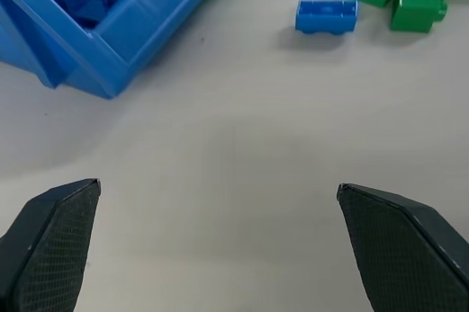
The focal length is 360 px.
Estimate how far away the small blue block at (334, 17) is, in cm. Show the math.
True size ≈ 3.2 cm
Edges: (296, 17), (356, 17)
Apparent size = 356 - 296 = 60 px
Depth = focal length · true size / apparent size = 360 · 3.2 / 60 = 19.2 cm
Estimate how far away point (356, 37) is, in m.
0.20
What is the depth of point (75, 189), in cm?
8.6
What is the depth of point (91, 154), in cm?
19.7
